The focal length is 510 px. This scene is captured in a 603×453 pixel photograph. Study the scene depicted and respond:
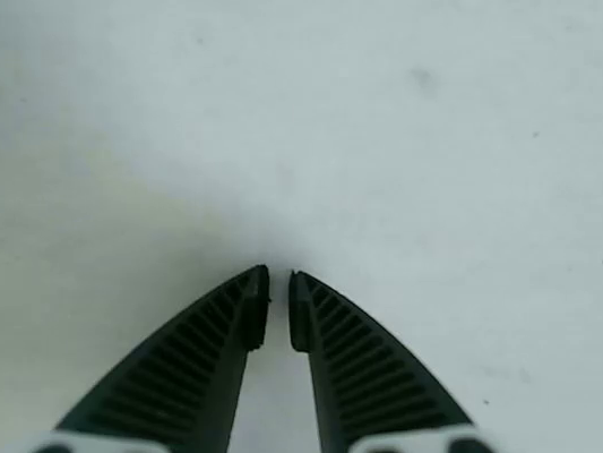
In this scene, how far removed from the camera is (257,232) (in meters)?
0.125

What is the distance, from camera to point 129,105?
0.114 meters

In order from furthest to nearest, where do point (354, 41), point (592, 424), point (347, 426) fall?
point (592, 424)
point (354, 41)
point (347, 426)

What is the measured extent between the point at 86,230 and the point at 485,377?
0.368 feet

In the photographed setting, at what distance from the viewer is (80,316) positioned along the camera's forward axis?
0.130m

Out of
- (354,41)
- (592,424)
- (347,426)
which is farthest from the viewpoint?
(592,424)

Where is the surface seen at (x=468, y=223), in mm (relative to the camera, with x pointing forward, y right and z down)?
(127, 42, -1)

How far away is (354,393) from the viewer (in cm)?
8.9

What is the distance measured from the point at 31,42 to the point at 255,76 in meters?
0.048

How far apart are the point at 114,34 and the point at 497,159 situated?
0.090 m

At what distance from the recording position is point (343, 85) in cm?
11.5

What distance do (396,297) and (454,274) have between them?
0.016 meters

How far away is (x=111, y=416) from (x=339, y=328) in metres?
0.045

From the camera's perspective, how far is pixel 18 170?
4.63 inches

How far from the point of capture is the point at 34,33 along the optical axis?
0.109 metres

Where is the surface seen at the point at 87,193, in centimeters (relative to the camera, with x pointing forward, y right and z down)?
(12.0, -5.0, -0.8)

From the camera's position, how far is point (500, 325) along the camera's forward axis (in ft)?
0.448

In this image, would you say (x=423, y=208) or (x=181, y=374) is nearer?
(x=181, y=374)

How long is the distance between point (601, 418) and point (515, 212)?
0.071m

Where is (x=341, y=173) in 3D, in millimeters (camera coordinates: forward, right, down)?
(121, 9, -13)

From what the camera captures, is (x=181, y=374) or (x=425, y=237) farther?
(x=425, y=237)

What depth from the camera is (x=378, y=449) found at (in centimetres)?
7.7
